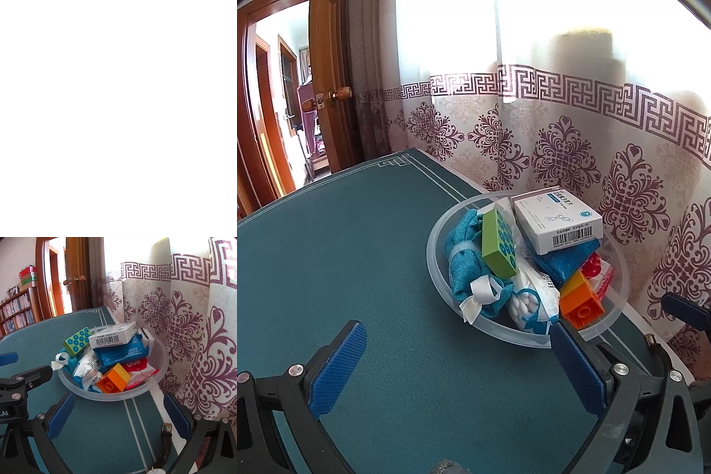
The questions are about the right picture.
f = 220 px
- which one closer to camera, the table at (x=312, y=255) or pixel (x=401, y=405)?
A. pixel (x=401, y=405)
B. the table at (x=312, y=255)
- A. pixel (x=401, y=405)
- Please report the distance between the lens and pixel (x=273, y=331).
A. 52 mm
B. 76 mm
C. 162 mm
D. 111 mm
- C. 162 mm
- What's the depth of pixel (x=555, y=293) in this frame?
A. 91 mm
B. 162 mm
C. 513 mm
D. 288 mm
- B. 162 mm
